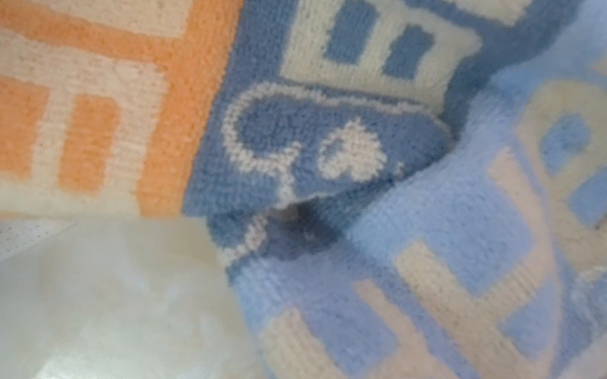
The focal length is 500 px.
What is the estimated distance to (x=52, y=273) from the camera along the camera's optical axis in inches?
6.14

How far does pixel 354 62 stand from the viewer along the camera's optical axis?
0.407 feet

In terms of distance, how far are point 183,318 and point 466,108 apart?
100 millimetres

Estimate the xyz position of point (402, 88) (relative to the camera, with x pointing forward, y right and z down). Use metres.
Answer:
(0.131, 0.026, -0.025)

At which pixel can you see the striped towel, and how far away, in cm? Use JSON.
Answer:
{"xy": [160, 2], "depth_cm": 11.0}

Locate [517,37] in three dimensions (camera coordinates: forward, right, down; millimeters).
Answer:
(123, 54, -36)

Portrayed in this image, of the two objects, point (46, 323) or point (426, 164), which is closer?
point (426, 164)

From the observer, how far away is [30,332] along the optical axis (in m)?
0.155

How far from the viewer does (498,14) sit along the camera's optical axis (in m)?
0.116

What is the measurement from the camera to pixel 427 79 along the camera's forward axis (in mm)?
130

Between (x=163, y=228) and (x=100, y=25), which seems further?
(x=163, y=228)

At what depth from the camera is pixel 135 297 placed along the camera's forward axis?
15.5cm

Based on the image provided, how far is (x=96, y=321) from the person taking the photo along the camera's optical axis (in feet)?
0.508

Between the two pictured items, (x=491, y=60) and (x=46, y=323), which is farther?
(x=46, y=323)

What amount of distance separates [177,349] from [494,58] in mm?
119

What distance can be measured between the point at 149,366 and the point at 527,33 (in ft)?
0.447

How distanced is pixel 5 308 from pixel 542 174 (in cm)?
16.2

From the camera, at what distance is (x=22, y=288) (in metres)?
0.156
